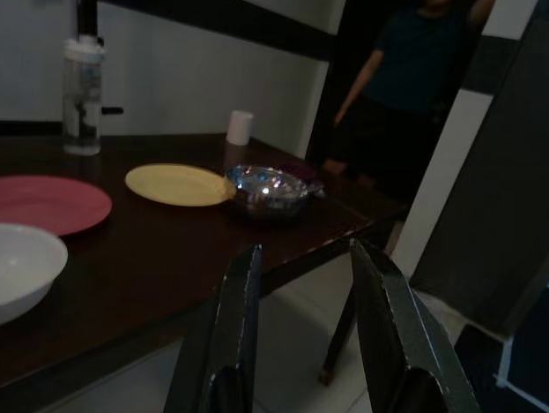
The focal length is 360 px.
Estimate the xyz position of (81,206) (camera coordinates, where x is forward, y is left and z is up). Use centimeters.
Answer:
(55.7, 30.3, 0.0)

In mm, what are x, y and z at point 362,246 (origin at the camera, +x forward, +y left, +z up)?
(101, -25, -11)

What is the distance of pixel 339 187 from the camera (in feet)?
3.11

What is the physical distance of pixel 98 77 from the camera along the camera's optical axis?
728mm

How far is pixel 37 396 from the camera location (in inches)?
12.16

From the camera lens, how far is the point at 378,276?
8.4 centimetres

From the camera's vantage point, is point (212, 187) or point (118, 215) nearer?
point (118, 215)

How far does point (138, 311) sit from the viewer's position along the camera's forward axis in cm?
38.7

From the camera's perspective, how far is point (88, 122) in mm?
744

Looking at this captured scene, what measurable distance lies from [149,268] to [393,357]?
1.424ft

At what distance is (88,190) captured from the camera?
59.1cm

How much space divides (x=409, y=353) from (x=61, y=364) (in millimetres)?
345

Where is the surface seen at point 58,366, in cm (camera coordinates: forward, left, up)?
(31.1, 19.0, -14.1)

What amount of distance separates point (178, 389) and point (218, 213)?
58.8 centimetres

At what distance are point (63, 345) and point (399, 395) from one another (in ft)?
1.15

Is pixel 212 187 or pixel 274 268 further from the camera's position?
pixel 212 187

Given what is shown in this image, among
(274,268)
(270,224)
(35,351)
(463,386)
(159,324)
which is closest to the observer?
(463,386)

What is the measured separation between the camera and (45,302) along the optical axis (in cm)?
36.9

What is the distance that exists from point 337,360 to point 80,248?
89.6 centimetres

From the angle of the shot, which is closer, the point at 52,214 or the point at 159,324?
the point at 159,324

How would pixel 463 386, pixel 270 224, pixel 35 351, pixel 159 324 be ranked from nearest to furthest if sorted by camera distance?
pixel 463 386 → pixel 35 351 → pixel 159 324 → pixel 270 224

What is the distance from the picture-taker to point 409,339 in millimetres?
68

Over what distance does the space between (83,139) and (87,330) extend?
1.754 ft
